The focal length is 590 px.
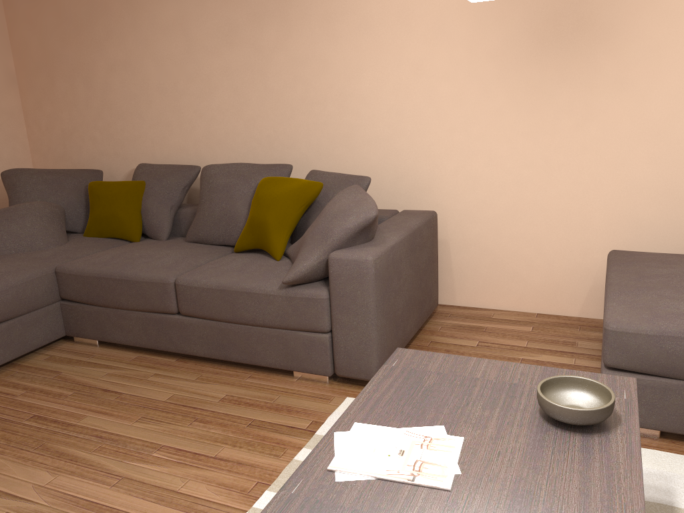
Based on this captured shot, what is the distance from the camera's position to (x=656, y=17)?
3437 mm

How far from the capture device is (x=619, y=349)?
8.42 feet

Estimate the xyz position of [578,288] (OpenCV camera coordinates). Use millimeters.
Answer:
(1603, 219, 4010)

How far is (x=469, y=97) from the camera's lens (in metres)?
3.98

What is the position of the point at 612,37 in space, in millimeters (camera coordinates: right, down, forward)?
(1621, -1313, 3554)

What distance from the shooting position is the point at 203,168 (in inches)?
176

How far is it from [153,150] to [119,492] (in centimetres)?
341

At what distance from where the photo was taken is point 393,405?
1.92 metres

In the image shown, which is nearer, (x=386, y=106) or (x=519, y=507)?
(x=519, y=507)

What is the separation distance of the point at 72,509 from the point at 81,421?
736 mm

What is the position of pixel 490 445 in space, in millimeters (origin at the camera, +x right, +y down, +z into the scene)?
(420, 535, 1675)

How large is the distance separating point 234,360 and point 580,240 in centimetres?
237

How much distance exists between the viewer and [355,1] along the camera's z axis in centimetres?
413

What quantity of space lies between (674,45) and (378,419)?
2.97 m

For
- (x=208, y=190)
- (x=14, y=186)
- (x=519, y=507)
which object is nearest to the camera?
(x=519, y=507)

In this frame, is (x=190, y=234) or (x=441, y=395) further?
(x=190, y=234)

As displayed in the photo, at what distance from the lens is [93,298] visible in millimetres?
3853

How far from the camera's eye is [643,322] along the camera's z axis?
253cm

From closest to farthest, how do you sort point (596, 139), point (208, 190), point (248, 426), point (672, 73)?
1. point (248, 426)
2. point (672, 73)
3. point (596, 139)
4. point (208, 190)

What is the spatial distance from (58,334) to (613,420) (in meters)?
3.54

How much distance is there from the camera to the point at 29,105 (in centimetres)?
565

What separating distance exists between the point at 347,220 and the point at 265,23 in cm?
214

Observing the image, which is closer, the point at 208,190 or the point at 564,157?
the point at 564,157
